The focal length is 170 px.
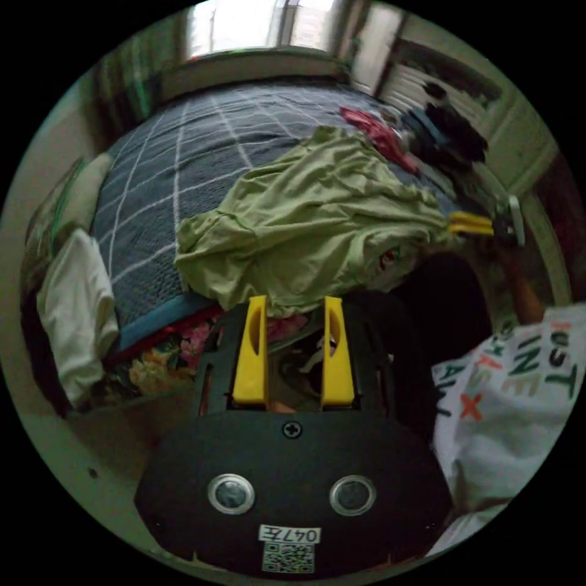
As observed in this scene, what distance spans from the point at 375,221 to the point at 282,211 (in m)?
0.236

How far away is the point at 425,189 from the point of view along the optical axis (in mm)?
523

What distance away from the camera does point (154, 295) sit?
272 mm

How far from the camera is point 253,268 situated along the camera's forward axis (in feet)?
0.985

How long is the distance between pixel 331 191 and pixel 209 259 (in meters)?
0.349

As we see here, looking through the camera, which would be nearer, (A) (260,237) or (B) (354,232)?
(A) (260,237)

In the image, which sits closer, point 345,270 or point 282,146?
point 345,270

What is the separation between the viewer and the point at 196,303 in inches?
10.73

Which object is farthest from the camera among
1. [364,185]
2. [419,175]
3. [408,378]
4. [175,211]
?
[419,175]

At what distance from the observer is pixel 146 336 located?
0.250 metres

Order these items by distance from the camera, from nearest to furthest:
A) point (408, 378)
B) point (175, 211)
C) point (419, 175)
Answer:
point (408, 378), point (175, 211), point (419, 175)

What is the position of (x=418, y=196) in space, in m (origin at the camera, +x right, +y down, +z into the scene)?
(0.425, -0.352, 0.448)

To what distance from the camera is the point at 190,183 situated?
1.215 feet

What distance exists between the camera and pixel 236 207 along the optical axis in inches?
13.58

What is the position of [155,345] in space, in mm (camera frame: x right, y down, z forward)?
(-268, 89, 256)

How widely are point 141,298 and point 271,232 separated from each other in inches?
11.64

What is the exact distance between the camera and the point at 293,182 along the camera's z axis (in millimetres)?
390

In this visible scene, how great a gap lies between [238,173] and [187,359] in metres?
0.476

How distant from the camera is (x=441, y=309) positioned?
1.016ft

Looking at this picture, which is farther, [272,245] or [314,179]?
[314,179]

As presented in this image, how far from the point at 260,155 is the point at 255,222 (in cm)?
31.7

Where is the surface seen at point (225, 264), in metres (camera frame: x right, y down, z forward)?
(-0.121, -0.059, 0.280)

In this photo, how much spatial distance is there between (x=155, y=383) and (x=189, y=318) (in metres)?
0.175
